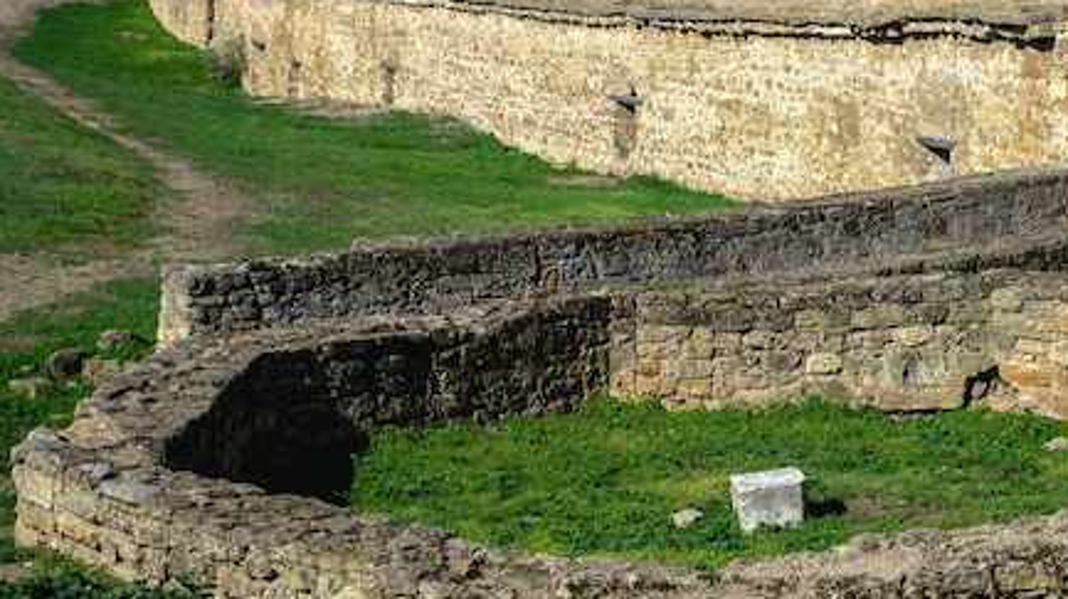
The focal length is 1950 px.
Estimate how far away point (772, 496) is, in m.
7.99
